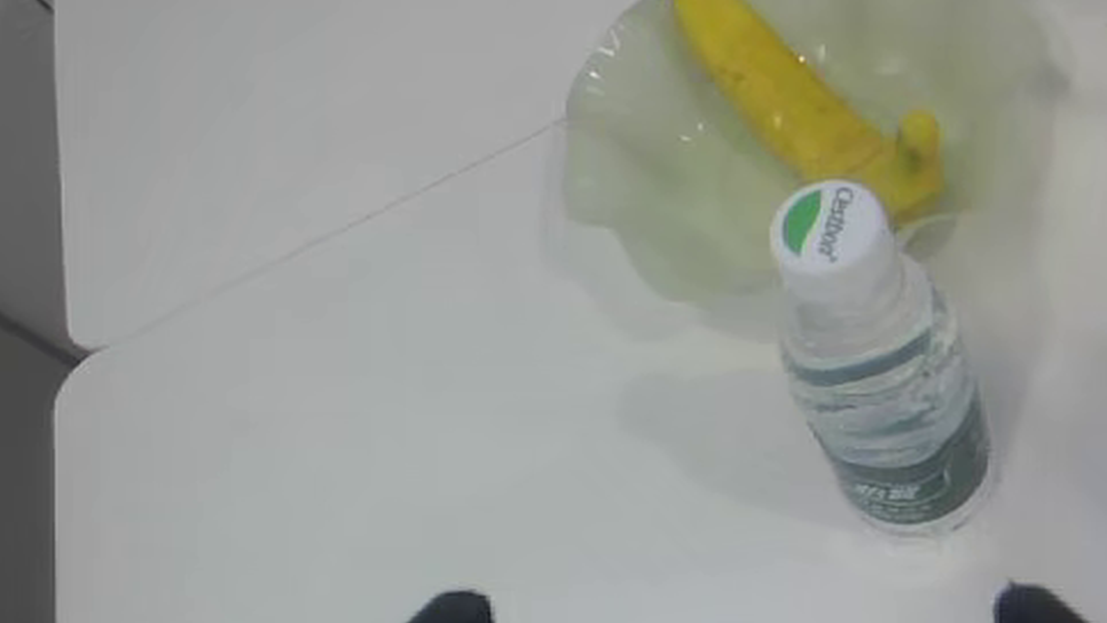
Dragging both straight at the camera, does the bottle at pixel x=885, y=390 reach it before the banana? yes
If the picture were mirrored top-to-bottom, would the bottle at pixel x=885, y=390 then sit nearer the bottom edge than the banana? no
If they were exactly equal in size, which would fill less of the frame: the banana or the bottle at pixel x=885, y=390? the banana
